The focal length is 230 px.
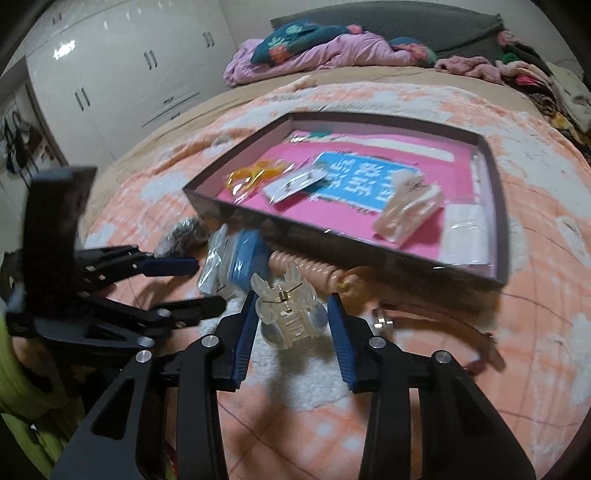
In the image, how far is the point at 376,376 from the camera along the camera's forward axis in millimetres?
62

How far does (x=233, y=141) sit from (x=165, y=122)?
2126mm

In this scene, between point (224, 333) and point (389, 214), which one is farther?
point (389, 214)

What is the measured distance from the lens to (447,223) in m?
0.153

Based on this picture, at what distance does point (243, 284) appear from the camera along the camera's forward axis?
154 millimetres

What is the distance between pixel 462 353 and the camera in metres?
0.099

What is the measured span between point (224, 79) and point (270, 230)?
1773 mm

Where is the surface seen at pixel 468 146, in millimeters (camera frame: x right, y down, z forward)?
(225, -124, 206)

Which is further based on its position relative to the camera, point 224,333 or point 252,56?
point 252,56

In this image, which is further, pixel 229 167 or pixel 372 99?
pixel 372 99

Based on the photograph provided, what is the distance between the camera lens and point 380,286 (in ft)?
0.491

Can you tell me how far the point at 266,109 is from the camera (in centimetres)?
54.2

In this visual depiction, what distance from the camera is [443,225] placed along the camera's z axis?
157 millimetres

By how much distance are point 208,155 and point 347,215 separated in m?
0.328

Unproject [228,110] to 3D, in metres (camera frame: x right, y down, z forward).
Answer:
(-0.241, -0.490, 0.711)

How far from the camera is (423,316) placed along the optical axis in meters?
0.126

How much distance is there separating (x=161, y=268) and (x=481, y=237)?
10.31 inches

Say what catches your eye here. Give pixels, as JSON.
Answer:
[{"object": "ring", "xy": [384, 319]}, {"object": "thin pink band", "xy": [461, 325]}, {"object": "peach coiled hair tie", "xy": [306, 269]}]
